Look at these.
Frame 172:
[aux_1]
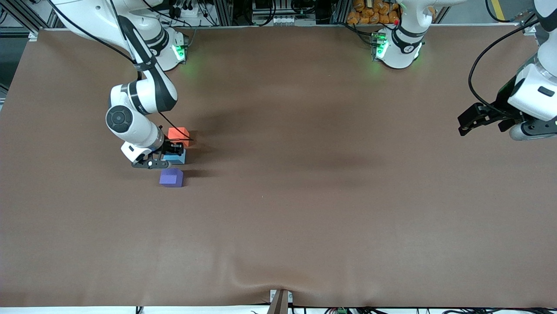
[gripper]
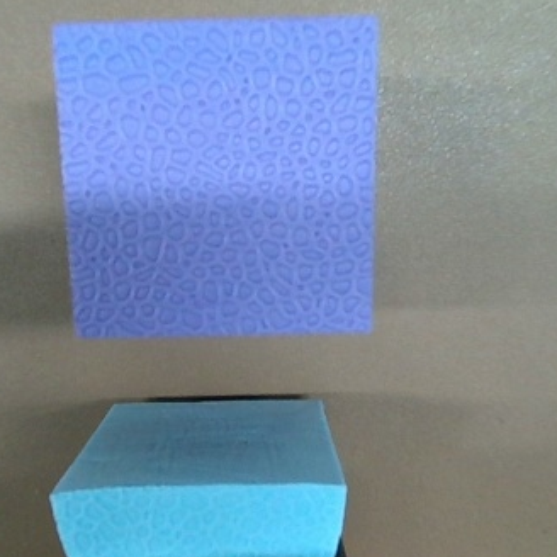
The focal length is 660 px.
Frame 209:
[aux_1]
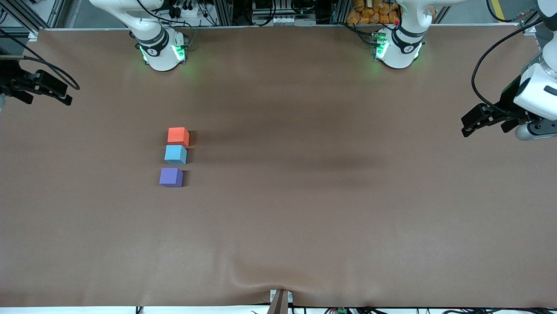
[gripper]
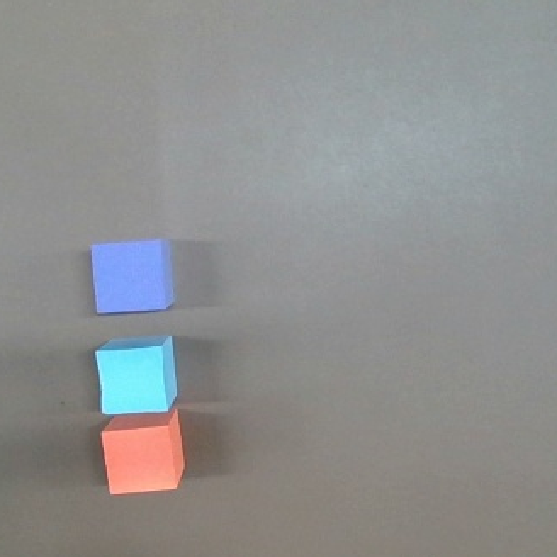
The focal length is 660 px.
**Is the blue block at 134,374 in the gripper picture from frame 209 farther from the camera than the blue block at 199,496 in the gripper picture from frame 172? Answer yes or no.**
Yes.

